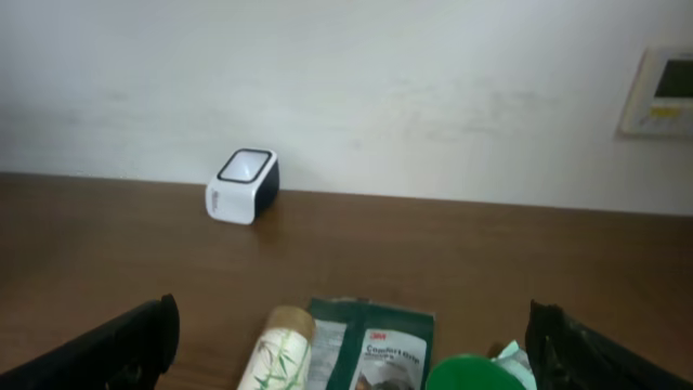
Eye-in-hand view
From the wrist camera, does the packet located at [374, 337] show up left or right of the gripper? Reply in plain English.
The packet located at [374, 337] lies to the gripper's right.
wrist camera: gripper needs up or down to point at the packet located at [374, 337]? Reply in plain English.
The gripper, to aim squarely at the packet located at [374, 337], must move in the image down.
